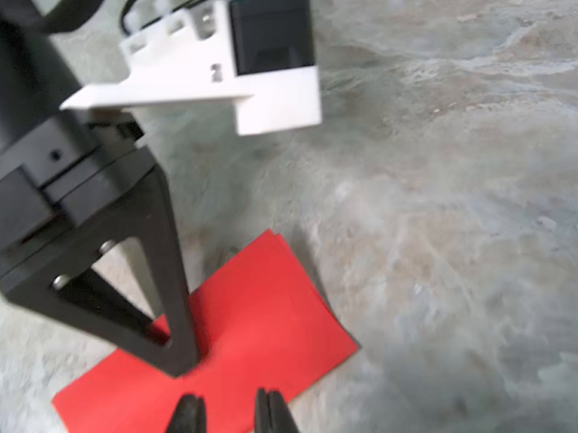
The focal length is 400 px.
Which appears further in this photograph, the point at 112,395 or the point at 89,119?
the point at 112,395

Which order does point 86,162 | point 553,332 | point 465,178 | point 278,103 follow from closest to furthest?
1. point 86,162
2. point 278,103
3. point 553,332
4. point 465,178

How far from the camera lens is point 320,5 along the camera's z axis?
29.5 cm

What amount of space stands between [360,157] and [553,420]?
0.408 ft

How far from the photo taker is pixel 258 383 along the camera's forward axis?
0.555 feet

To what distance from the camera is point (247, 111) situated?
5.67 inches

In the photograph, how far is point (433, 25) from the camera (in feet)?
0.86

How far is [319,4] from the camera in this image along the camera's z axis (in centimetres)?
29.6

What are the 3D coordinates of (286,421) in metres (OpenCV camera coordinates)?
(-0.001, 0.039, 0.087)

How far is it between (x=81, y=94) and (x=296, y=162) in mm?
126

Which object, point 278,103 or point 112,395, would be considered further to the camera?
point 112,395

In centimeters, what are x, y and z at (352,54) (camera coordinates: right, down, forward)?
(3.9, -9.7, 26.2)

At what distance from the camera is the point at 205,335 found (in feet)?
0.59

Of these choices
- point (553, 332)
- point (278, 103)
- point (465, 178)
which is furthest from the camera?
point (465, 178)

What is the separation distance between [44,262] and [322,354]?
112 millimetres

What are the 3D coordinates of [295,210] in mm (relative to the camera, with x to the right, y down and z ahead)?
(2, -3, 213)

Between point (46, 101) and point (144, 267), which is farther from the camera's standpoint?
point (144, 267)

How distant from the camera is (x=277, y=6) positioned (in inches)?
5.59

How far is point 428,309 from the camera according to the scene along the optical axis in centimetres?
17.8

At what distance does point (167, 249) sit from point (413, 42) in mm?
197

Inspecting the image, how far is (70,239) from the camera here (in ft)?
0.42
